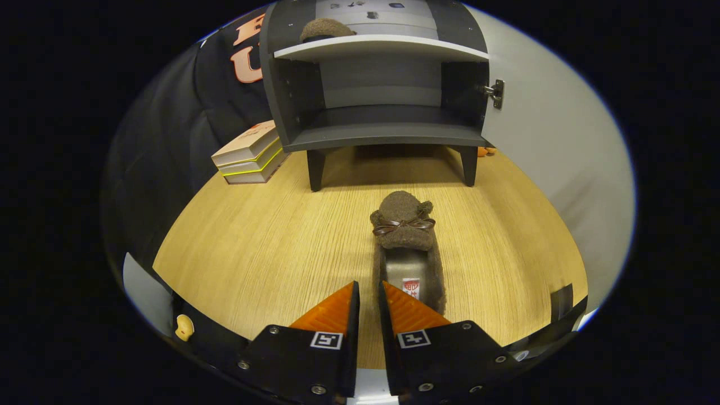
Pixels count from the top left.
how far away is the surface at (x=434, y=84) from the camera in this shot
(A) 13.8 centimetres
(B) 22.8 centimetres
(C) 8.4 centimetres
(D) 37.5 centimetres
D
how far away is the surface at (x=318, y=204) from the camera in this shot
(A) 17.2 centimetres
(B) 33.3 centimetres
B
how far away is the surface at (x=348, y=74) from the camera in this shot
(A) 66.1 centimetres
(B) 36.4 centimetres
B
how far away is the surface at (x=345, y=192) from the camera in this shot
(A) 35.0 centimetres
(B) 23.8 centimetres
A
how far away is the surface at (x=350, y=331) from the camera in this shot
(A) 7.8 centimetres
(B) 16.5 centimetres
A
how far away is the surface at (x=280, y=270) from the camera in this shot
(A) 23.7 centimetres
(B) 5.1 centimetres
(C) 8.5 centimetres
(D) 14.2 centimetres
A
